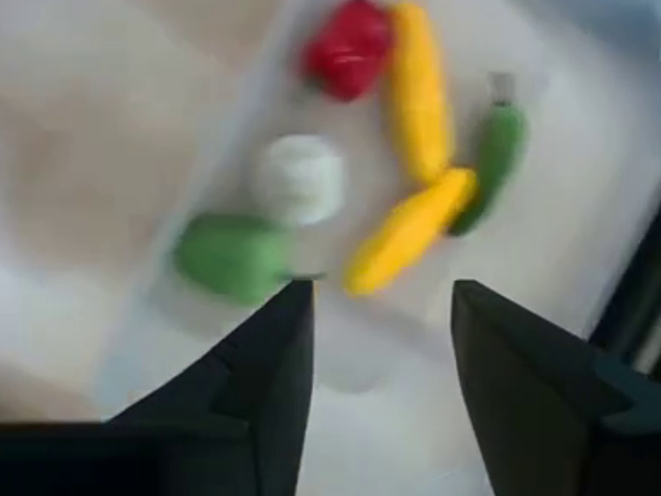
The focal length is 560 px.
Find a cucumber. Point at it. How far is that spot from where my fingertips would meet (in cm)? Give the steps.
Where the fingertips would meet: at (397, 309), depth ≈ 10.9 cm
Cucumber: at (504, 127), depth ≈ 21.2 cm
Forward = object depth - fingertip depth = 21.2 - 10.9 = 10.3 cm
Right of the fingertips ≈ 5.1 cm
Down from the fingertips ≈ -5.2 cm
Total distance = sqrt(forward^2 + right^2 + down^2) = sqrt(10.3^2 + 5.1^2 + (-5.2)^2) = 12.6 cm
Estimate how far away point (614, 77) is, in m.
0.242
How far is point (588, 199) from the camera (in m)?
0.250
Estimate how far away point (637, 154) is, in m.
0.256
